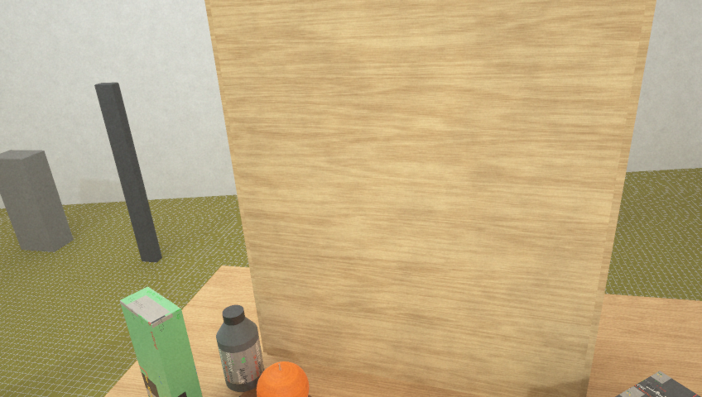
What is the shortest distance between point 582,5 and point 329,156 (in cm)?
30.8

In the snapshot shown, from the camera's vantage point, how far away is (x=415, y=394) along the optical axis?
26.33 inches

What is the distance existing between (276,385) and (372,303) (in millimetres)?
163

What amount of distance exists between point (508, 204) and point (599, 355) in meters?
0.35

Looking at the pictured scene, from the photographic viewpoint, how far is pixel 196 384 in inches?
24.58

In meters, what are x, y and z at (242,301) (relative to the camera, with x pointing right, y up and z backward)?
(-0.204, -0.195, -0.901)

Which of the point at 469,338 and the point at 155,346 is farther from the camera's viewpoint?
the point at 469,338

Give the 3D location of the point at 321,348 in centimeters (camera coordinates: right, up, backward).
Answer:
(-4.4, -22.7, -71.9)

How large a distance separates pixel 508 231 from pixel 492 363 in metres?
0.20

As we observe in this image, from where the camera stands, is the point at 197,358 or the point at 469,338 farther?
the point at 197,358

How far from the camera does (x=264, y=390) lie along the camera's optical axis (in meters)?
0.62

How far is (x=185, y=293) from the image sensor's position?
2.33 meters

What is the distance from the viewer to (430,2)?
481mm

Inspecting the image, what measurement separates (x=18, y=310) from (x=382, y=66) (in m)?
2.49

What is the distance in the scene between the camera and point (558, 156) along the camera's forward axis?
50.2cm

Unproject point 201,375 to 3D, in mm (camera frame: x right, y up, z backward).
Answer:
(-228, -271, -727)

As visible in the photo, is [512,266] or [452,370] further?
[452,370]

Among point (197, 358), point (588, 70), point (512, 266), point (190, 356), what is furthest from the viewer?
point (197, 358)

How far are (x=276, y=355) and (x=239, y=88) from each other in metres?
0.42

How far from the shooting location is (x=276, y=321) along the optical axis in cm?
72.5

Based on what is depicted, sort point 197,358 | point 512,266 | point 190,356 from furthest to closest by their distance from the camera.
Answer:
point 197,358
point 190,356
point 512,266

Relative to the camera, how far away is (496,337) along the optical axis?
61.4cm

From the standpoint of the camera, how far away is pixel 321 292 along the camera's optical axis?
67.5 cm
